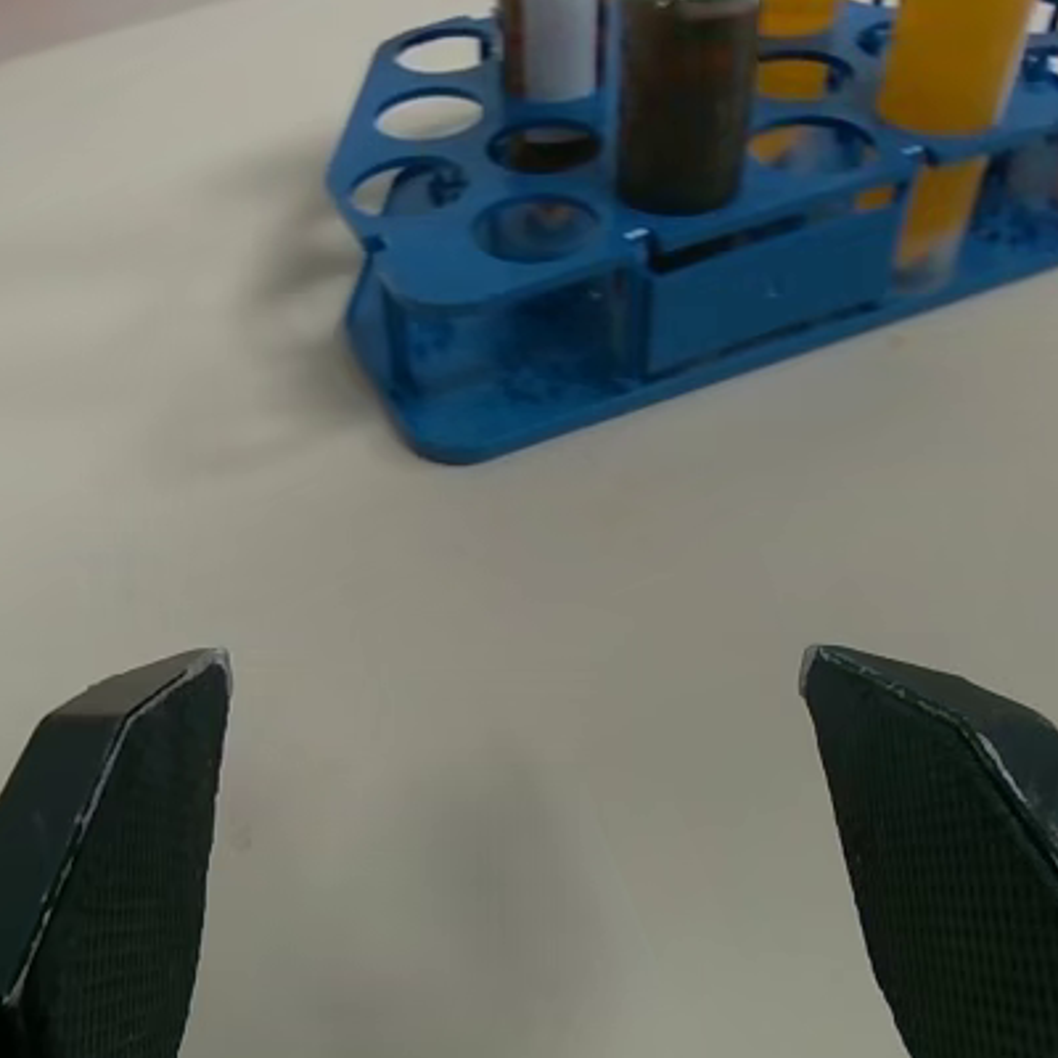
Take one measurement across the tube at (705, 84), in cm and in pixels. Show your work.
Physical span ≈ 2.6 cm
Edge pixels: (621, 83), (751, 85)
Apparent span = sqrt((751 - 621)^2 + (85 - 83)^2) = 130 px
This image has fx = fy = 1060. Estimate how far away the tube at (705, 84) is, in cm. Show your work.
Depth = focal length * physical span / apparent span = 1060 * 2.6 / 130 = 21.2 cm
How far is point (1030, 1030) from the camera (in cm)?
6.7
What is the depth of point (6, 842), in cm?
6.7
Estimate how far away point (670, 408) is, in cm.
24.9
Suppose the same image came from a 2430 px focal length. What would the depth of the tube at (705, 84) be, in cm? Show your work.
Depth = focal length * physical span / apparent span = 2430 * 2.6 / 130 = 48.6 cm
